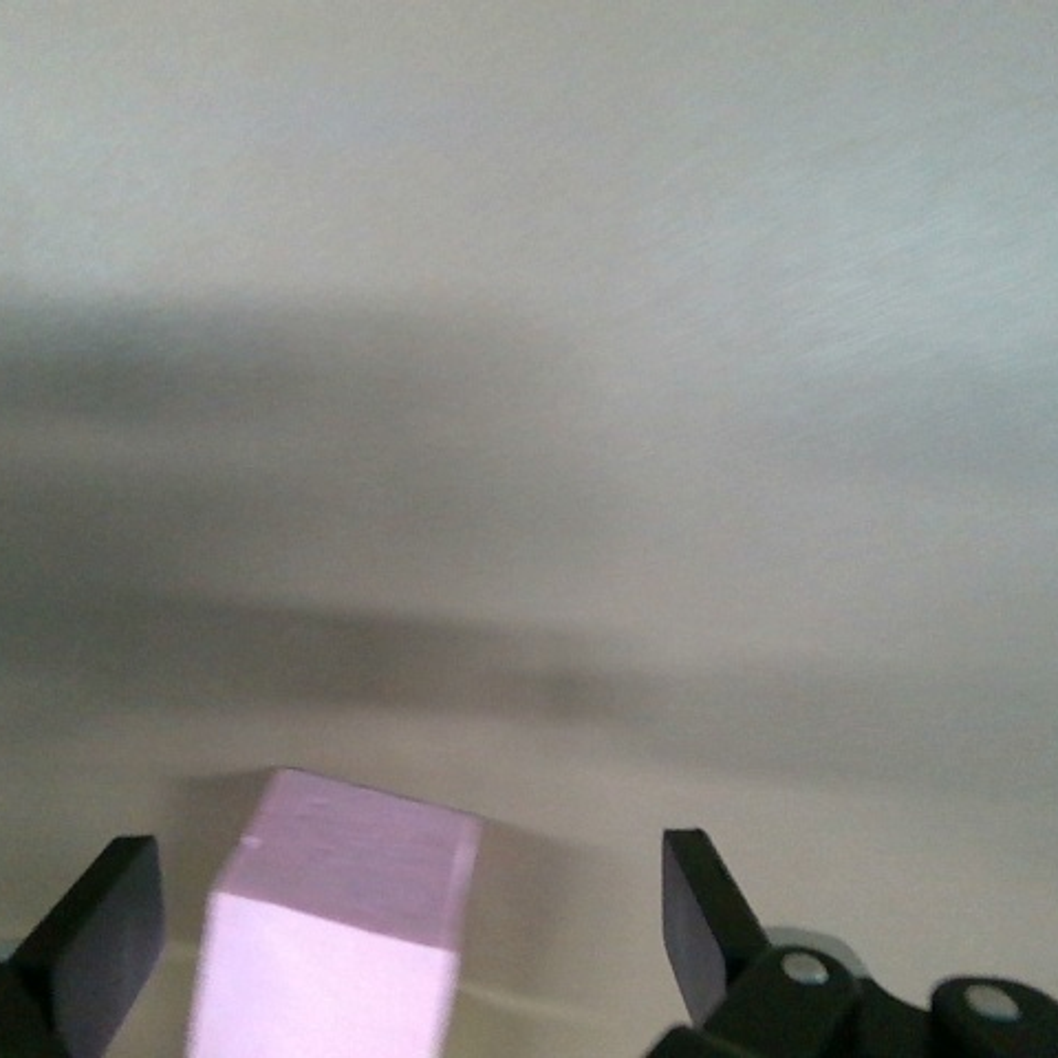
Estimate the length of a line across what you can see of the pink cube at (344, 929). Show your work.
Actual size ≈ 6.2 cm
Opposite edges: (207, 908), (457, 947)
Size in pixels = √((457 − 207)² + (947 − 908)²) = 253 px
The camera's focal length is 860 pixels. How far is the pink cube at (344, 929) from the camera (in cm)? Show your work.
Distance from the camera = focal length × actual size ÷ size in pixels = 860 × 6.2 ÷ 253 = 21.1 cm
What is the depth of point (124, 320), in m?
0.233
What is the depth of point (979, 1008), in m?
0.095
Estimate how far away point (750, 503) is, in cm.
22.9
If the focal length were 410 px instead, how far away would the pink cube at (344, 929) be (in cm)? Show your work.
Distance from the camera = focal length × actual size ÷ size in pixels = 410 × 6.2 ÷ 253 = 10.0 cm
